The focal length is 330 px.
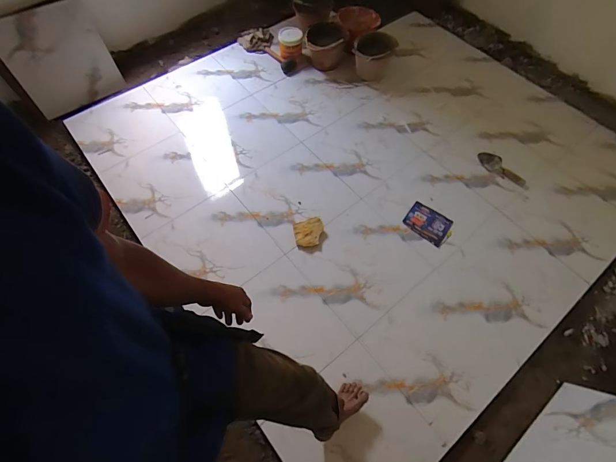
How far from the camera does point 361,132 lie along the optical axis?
195.9cm

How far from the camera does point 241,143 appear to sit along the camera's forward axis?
1.851 meters

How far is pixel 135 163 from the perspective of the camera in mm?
1726

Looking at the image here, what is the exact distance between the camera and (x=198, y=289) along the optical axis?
61.5 cm

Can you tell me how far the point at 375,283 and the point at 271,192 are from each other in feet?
2.230

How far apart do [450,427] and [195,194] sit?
4.951 feet

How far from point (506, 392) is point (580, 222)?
96.3cm

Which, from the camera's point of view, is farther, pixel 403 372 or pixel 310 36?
pixel 310 36

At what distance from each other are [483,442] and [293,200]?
1302mm

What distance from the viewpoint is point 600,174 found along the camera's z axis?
179.9 cm

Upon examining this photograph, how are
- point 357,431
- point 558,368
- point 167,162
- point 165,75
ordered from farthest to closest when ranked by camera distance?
point 165,75 → point 167,162 → point 558,368 → point 357,431

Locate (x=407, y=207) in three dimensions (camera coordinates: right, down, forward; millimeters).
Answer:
(512, -123, 1711)

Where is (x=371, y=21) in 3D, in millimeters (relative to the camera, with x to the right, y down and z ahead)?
(410, -1355, 2153)

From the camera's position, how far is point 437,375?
1.328 meters

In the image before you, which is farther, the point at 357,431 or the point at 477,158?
the point at 477,158

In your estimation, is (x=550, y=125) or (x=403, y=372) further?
(x=550, y=125)

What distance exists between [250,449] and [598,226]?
75.65 inches

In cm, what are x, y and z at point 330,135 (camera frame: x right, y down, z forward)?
(13.0, -55.5, 192.6)

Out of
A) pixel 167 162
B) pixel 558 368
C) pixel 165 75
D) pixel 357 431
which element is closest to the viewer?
pixel 357 431

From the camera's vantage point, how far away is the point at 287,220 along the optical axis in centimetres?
162.7

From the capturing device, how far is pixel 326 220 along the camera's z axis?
1.648 metres

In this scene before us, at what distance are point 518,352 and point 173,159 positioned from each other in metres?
1.853

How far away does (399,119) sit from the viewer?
2.035 m
